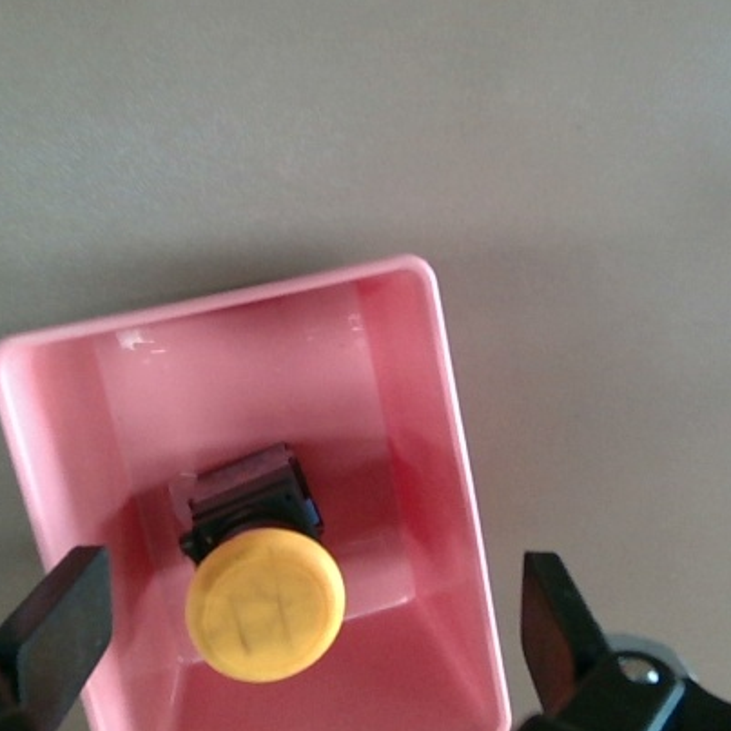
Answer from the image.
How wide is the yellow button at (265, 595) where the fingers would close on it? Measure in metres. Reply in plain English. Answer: The width of the yellow button at (265, 595) is 0.038 m.
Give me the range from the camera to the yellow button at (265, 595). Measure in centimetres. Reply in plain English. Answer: Seen from the camera, the yellow button at (265, 595) lies at a depth of 17.2 cm.
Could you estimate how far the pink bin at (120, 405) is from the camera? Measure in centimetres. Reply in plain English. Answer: The range from the camera to the pink bin at (120, 405) is 23.6 cm.
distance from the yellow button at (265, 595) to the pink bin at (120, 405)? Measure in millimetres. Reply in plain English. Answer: The distance from the yellow button at (265, 595) to the pink bin at (120, 405) is 95 mm.
